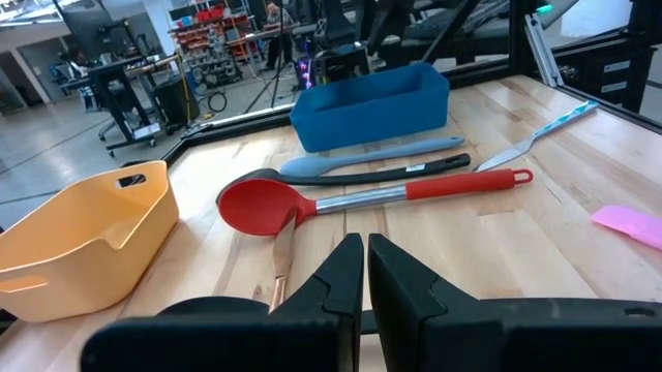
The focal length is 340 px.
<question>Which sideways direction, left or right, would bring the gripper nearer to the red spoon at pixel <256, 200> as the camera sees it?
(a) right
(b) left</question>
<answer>b</answer>
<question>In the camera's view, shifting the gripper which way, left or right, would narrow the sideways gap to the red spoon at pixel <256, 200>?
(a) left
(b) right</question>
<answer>a</answer>
